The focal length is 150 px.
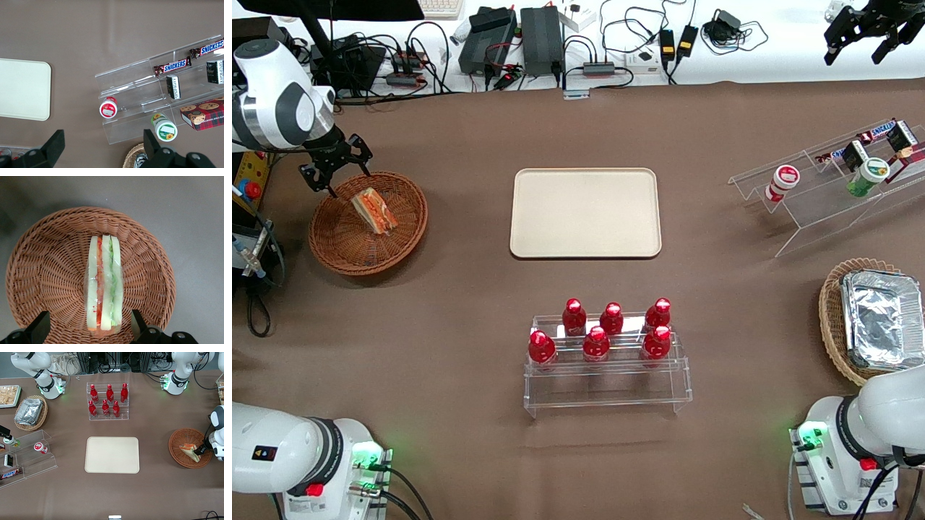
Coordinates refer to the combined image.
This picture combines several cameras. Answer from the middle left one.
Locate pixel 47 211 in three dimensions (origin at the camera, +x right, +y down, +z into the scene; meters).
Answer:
(-0.121, -0.091, 0.279)

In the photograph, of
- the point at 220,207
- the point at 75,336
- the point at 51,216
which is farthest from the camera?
the point at 75,336

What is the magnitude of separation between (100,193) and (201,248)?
0.217 meters

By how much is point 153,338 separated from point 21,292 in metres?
0.261

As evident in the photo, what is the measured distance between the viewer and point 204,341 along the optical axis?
0.318m

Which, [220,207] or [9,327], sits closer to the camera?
[220,207]

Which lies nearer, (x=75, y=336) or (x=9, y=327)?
(x=75, y=336)

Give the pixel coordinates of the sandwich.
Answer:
(103, 292)

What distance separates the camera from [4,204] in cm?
27.9

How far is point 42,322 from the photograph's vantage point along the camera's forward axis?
0.128 meters

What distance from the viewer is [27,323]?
27.6 cm

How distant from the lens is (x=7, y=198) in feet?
0.909

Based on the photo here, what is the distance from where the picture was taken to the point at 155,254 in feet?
0.773

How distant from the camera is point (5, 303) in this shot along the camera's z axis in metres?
0.316

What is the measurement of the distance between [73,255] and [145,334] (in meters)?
0.207

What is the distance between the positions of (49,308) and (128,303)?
165 mm

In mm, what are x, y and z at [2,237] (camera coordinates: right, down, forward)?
(-217, -45, 290)

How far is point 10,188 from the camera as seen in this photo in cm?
27.4
